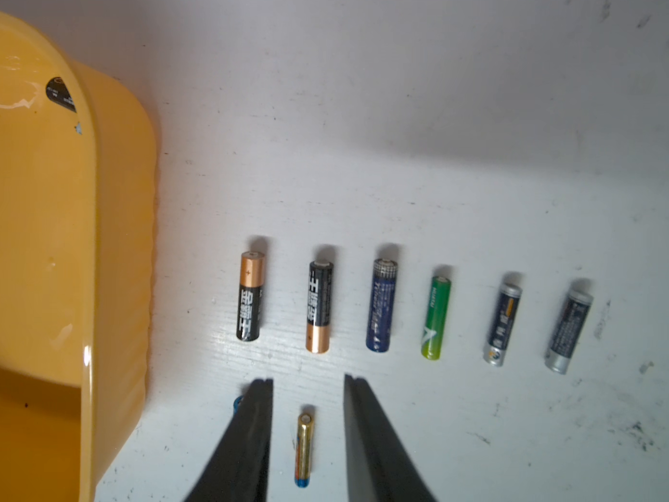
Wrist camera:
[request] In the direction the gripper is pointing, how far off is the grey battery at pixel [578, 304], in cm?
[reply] 6.8
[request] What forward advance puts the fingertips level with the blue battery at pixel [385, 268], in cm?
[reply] 8.0
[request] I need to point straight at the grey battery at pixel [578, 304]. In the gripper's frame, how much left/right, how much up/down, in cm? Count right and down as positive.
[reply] +14.1, +2.7
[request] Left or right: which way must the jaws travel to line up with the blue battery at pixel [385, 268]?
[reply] right
